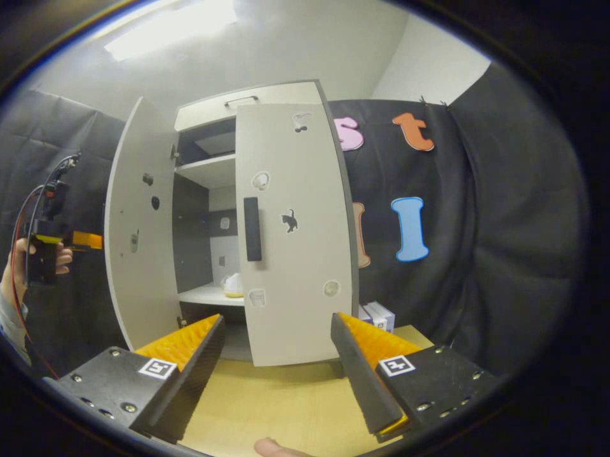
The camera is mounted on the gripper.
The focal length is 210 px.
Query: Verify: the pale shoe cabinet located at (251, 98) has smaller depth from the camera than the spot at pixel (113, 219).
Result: no
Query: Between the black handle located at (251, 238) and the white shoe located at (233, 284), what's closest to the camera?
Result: black handle
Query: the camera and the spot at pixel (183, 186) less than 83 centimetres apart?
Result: yes
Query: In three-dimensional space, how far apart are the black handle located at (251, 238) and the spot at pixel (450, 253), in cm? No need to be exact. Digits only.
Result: 92
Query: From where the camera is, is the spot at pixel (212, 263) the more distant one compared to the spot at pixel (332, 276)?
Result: yes
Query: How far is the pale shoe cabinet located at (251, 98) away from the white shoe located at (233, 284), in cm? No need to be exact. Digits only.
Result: 68
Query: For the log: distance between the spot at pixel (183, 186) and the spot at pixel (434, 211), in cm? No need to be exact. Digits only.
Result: 105
